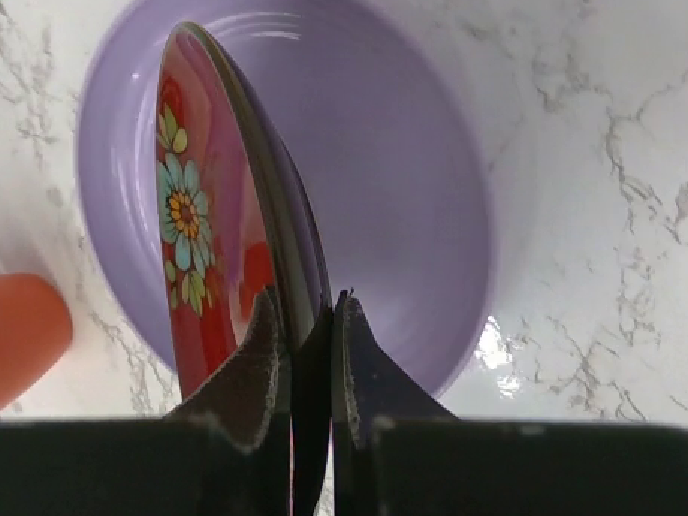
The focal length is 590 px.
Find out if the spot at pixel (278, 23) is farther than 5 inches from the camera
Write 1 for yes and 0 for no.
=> 1
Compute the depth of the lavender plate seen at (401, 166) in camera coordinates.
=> 8.8 inches
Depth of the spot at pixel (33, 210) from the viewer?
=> 13.4 inches
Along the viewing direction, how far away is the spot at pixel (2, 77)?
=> 12.3 inches
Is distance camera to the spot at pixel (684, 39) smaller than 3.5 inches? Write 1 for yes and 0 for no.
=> 0
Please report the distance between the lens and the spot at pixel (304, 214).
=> 5.4 inches
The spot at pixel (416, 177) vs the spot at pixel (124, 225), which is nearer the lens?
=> the spot at pixel (416, 177)
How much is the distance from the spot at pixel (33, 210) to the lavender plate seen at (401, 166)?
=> 9.4 inches
